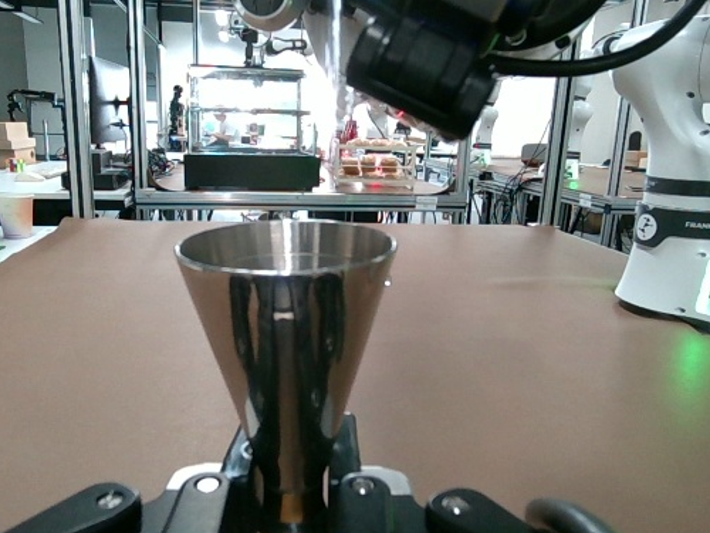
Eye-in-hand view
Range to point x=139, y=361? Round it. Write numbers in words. Twenty-two inches.
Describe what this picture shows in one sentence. A gripper holds a shiny, cone-shaped metal cup above a brown work surface, with white robot arms, metal frames and shelves in a bright lab behind it.
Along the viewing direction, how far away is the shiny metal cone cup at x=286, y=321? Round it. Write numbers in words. Four inches.
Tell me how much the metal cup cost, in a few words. Can't tell from the photo.
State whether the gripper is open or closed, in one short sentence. The gripper is closed around the narrow lower part of a metal cup.
